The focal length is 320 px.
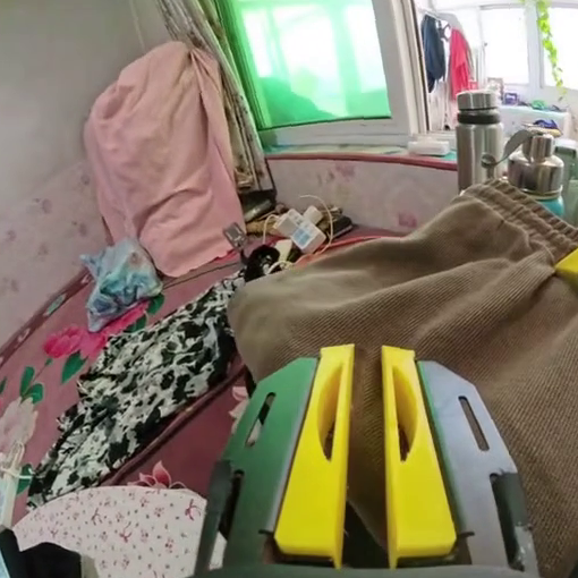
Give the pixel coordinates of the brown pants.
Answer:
(489, 313)

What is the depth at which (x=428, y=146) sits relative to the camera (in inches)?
27.90

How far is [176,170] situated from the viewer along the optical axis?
4.021ft

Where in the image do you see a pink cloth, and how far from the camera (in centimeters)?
(160, 154), 118.8 centimeters

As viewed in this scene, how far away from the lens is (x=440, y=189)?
71.5cm

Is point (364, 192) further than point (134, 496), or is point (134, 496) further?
point (364, 192)

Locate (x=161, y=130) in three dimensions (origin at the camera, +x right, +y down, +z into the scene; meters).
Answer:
(-0.512, -0.618, 1.160)

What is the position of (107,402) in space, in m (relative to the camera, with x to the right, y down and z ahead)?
(-0.468, 0.252, 0.710)

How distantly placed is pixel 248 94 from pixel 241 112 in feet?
0.528

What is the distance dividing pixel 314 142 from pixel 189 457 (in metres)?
1.129

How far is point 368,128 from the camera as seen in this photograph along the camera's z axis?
947 millimetres

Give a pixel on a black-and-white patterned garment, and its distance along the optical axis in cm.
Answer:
(142, 381), 73.6 cm

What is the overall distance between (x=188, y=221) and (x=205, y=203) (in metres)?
0.097

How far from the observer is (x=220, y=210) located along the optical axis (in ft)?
4.191

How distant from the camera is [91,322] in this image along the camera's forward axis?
106.4cm

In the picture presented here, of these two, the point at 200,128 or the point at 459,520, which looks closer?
the point at 459,520

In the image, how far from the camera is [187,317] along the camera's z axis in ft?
2.903

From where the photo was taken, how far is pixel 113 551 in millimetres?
367

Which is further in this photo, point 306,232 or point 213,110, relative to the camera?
point 213,110

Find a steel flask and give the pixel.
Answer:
[478, 137]
